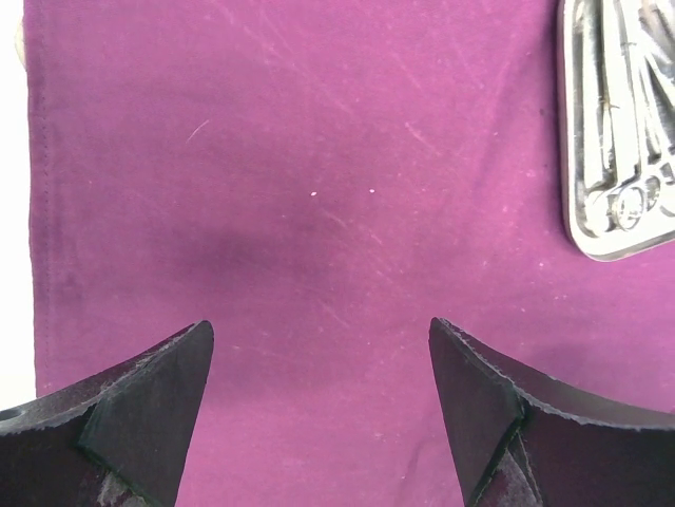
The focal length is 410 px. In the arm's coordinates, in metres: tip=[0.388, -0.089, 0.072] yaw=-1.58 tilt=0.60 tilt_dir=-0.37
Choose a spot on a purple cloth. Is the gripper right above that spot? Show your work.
Purple cloth: pixel (310, 176)
Where the gripper would land: (299, 277)
Offset right in the picture ≈ 0.007 m
Offset up in the picture ≈ 0.047 m
Picture right, in the arm's axes = (cos(yaw), sin(yaw)) = (cos(-1.58), sin(-1.58)) = (-0.009, -1.000)
Picture up, in the arm's axes = (-sin(yaw), cos(yaw)) = (1.000, -0.009)
Move = offset right × picture right + offset up × picture up = 0.007 × (-0.009, -1.000) + 0.047 × (1.000, -0.009) = (0.047, -0.007) m
New position = tip + move = (0.388, -0.089) + (0.047, -0.007) = (0.435, -0.096) m
Distance to move = √(0.047² + (-0.007)²) = 0.048 m
Lined up (within 0.02 m)? 0.048 ≥ 0.02, so no
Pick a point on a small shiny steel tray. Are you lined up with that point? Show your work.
Small shiny steel tray: pixel (617, 42)
Where the gripper would land: (299, 277)
Offset right in the picture ≈ 0.161 m
Offset up in the picture ≈ 0.112 m
Picture right, in the arm's axes = (cos(yaw), sin(yaw)) = (cos(-1.58), sin(-1.58)) = (-0.009, -1.000)
Picture up, in the arm's axes = (-sin(yaw), cos(yaw)) = (1.000, -0.009)
Move = offset right × picture right + offset up × picture up = 0.161 × (-0.009, -1.000) + 0.112 × (1.000, -0.009) = (0.111, -0.162) m
New position = tip + move = (0.388, -0.089) + (0.111, -0.162) = (0.499, -0.251) m
Distance to move = √(0.111² + (-0.162)²) = 0.196 m
Lined up (within 0.02 m)? 0.196 ≥ 0.02, so no
